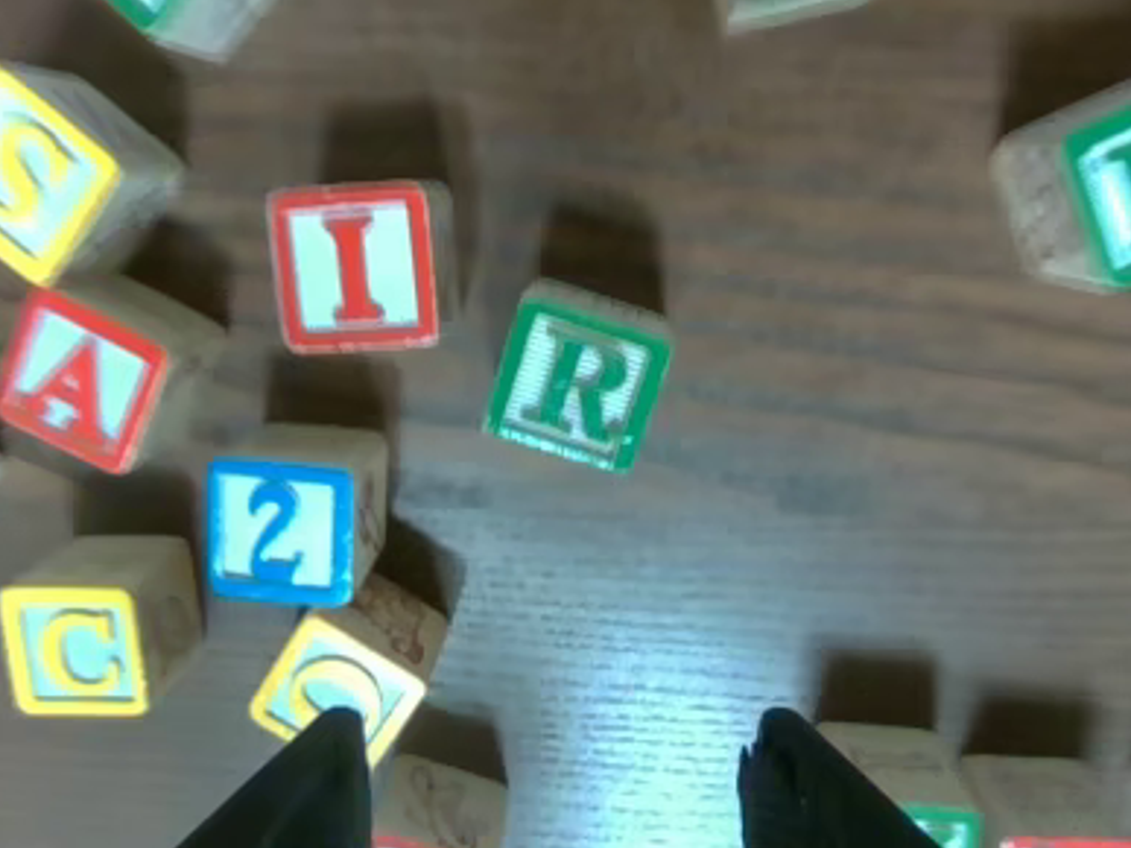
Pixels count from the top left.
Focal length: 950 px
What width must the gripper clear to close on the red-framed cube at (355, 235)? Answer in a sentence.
The real-world width of the red-framed cube at (355, 235) is close to 32 mm.
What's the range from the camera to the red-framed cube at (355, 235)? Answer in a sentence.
From the look of it, the red-framed cube at (355, 235) is 174 mm from the camera.
